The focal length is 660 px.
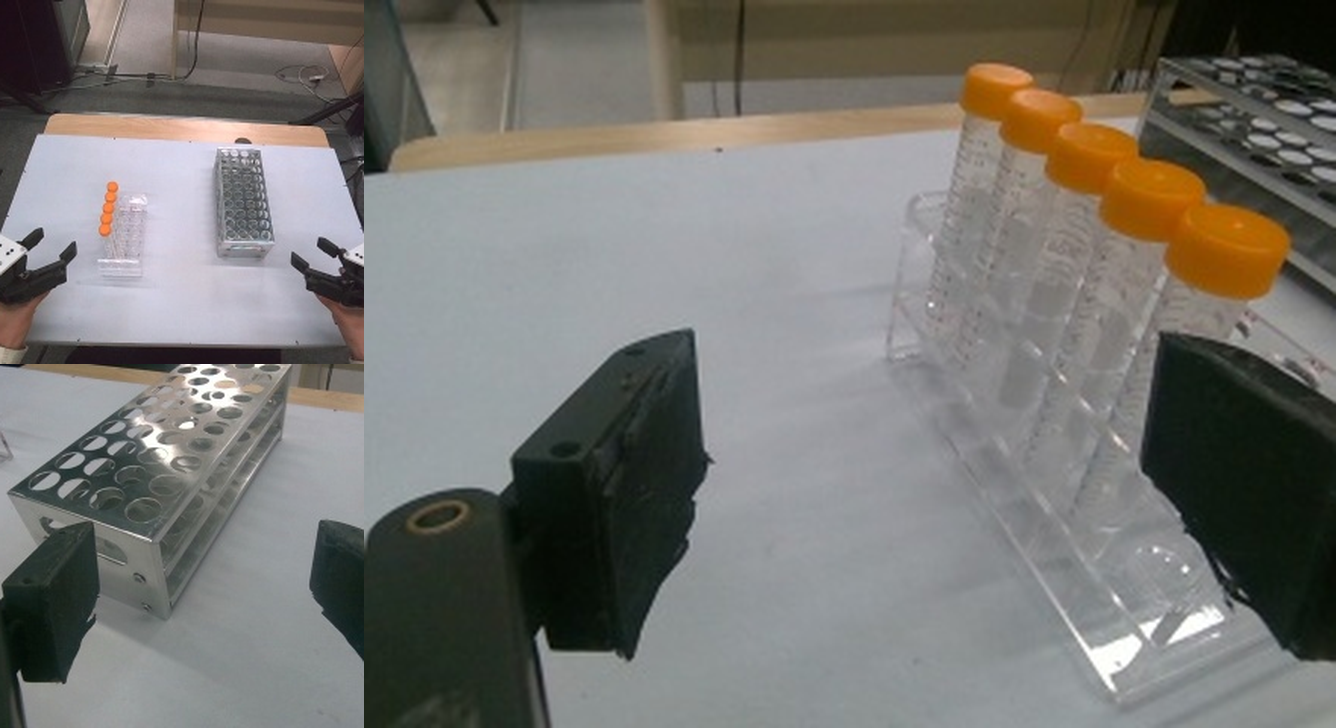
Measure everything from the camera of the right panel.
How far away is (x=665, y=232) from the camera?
342mm

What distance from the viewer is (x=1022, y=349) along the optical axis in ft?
0.604

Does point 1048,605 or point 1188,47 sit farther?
point 1188,47

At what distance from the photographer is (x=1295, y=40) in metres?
1.280

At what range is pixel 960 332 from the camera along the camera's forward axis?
0.739 feet

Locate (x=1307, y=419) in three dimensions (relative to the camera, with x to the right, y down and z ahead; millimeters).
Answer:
(50, 6, 71)

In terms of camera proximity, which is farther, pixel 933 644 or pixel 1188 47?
pixel 1188 47

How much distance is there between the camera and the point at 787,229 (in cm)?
35.4

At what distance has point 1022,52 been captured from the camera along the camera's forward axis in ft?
5.407

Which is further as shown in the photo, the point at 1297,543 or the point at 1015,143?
the point at 1015,143

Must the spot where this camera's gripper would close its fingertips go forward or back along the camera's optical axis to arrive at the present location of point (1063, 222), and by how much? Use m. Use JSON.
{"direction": "forward", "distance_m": 0.058}

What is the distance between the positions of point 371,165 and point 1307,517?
59.61 inches

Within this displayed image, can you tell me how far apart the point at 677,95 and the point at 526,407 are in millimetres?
1473

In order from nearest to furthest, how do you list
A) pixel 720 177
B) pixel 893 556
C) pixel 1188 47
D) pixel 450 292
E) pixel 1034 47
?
pixel 893 556
pixel 450 292
pixel 720 177
pixel 1188 47
pixel 1034 47

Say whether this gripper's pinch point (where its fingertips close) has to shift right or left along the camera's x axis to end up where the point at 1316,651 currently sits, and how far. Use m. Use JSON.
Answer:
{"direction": "right", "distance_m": 0.041}

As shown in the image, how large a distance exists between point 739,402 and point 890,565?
8.8 centimetres

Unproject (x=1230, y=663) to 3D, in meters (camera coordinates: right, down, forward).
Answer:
(0.110, 0.087, 0.188)

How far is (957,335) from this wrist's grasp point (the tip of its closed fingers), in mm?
120

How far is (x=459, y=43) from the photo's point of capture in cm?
264.0

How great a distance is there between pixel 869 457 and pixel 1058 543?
70 millimetres

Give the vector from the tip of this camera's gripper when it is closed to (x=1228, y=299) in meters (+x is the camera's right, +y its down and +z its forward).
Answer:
(0.064, -0.015, 0.018)

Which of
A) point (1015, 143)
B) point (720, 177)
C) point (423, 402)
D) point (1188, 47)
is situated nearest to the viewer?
point (1015, 143)

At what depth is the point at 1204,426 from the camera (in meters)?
0.088

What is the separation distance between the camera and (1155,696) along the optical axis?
18.0 centimetres

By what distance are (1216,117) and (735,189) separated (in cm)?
29.4

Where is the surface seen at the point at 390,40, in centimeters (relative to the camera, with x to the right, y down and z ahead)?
(-102.5, -72.1, 146.5)

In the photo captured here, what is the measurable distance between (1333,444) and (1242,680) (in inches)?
6.13
